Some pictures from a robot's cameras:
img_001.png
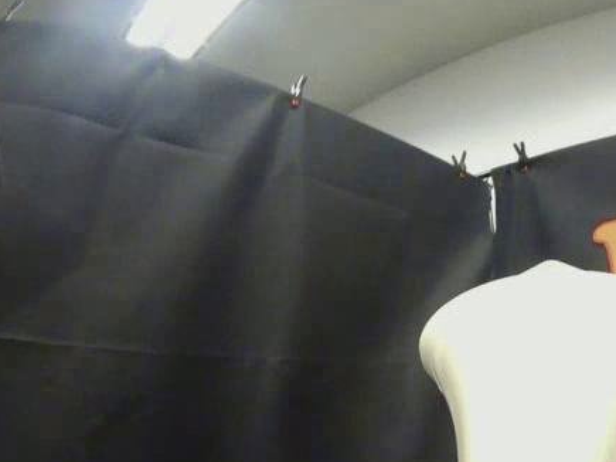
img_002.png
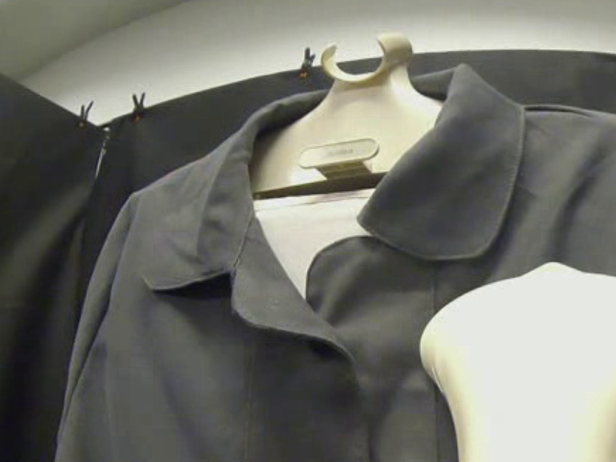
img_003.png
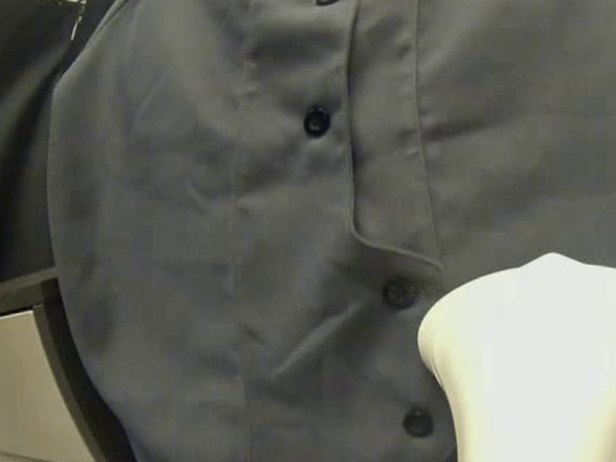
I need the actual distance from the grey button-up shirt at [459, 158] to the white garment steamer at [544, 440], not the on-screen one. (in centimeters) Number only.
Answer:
14.9
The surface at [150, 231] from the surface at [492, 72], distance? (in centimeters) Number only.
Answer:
20.7
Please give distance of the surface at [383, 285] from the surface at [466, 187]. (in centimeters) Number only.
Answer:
6.3
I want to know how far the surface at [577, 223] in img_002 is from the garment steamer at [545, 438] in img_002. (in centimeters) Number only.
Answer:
13.4
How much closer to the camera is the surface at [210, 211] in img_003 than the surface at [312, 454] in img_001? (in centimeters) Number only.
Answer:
51.1
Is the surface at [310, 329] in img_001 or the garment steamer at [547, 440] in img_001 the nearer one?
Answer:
garment steamer at [547, 440] in img_001
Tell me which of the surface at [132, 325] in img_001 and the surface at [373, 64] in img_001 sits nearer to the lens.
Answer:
surface at [132, 325] in img_001
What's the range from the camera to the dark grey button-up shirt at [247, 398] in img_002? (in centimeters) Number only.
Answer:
21.1
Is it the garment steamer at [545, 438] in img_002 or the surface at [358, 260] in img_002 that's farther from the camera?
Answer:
surface at [358, 260] in img_002
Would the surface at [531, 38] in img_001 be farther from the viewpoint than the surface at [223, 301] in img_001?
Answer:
yes
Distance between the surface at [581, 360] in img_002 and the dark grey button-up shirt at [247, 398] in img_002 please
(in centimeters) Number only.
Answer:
15.9
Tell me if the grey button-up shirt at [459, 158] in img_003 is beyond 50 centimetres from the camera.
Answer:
no
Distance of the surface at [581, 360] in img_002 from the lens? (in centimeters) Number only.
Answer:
10.3
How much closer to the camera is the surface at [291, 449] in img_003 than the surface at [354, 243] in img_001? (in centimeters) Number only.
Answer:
75.3
